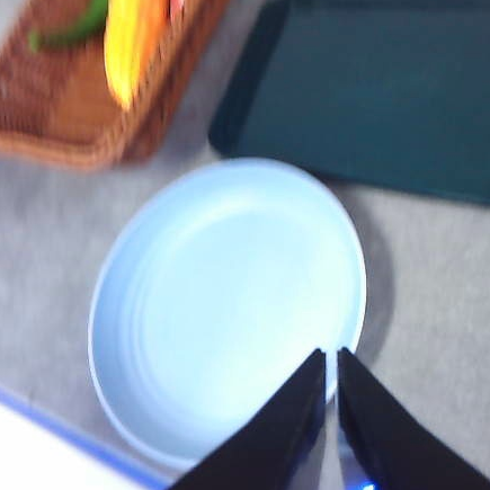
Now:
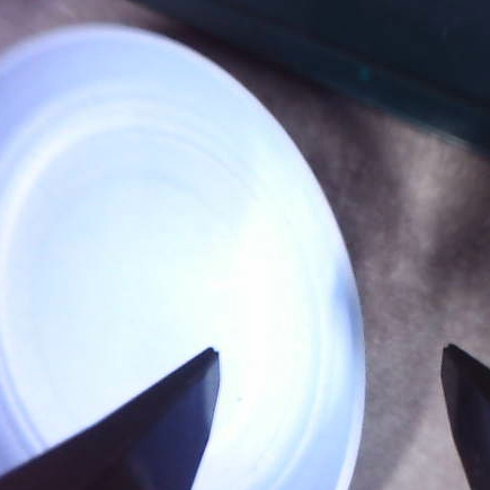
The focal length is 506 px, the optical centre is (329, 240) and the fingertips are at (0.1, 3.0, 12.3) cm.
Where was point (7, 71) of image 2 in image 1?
[187, 185]
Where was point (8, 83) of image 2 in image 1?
[189, 190]
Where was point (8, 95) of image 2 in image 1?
[189, 194]
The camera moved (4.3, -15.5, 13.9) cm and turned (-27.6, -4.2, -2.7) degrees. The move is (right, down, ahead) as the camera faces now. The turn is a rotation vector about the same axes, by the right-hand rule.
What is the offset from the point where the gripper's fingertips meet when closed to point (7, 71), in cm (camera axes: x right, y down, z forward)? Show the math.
In image 1: (187, 185)
Lens distortion: small
Without the rotation = (187, 185) rotated by (27.6, 4.2, 2.7) degrees = (213, -102)
Disparity in x = 213 - 7 = 206 px
Pixels from centre = 213 - 329 = -116 px
Depth = (focal length · move right - pixels from centre · move ahead) / disparity = (506 · 4.3 - (-116) · 13.9) / 206 = (2175.8 - (-1612.4)) / 206 = 3788.2 / 206 = 18.4 cm
Right of the camera = (x - centre x) · depth / focal length = (7 - 329) · 18.4 / 506 = -11.7 cm
Down from the camera = (y - centre y) · depth / focal length = (71 - 240) · 18.4 / 506 = -6.1 cm
From the fingertips = (right, down, depth) - fingertips = (-11.7, -6.1, 18.4) - (0.1, 3.0, 12.3) = (-11.8, -9.1, 6.1) cm
Would closing now pinch that exact spot? no
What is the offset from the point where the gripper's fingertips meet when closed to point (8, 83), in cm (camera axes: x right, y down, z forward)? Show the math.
In image 1: (189, 190)
Lens distortion: small
Without the rotation = (189, 190) rotated by (27.6, 4.2, 2.7) degrees = (216, -95)
Disparity in x = 216 - 8 = 208 px
Pixels from centre = 216 - 329 = -113 px
Depth = (focal length · move right - pixels from centre · move ahead) / disparity = (506 · 4.3 - (-113) · 13.9) / 208 = (2175.8 - (-1570.7)) / 208 = 3746.5 / 208 = 18.0 cm
Right of the camera = (x - centre x) · depth / focal length = (8 - 329) · 18.0 / 506 = -11.4 cm
Down from the camera = (y - centre y) · depth / focal length = (83 - 240) · 18.0 / 506 = -5.6 cm
From the fingertips = (right, down, depth) - fingertips = (-11.4, -5.6, 18.0) - (0.1, 3.0, 12.3) = (-11.5, -8.6, 5.7) cm
Would closing now pinch that exact spot? no
